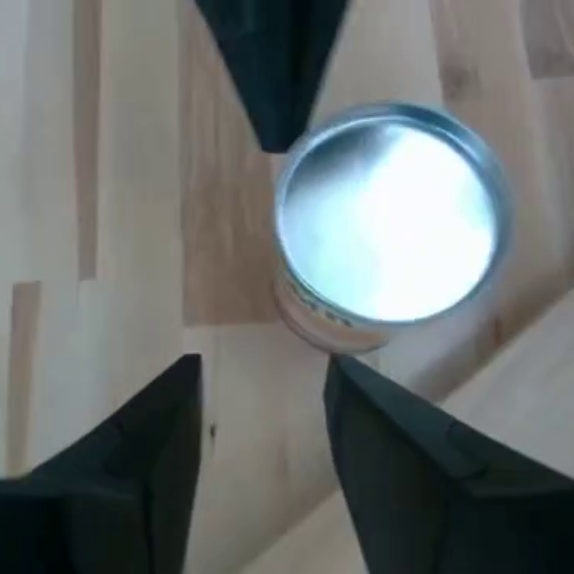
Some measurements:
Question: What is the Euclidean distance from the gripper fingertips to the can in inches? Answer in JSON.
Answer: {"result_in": 2.6}

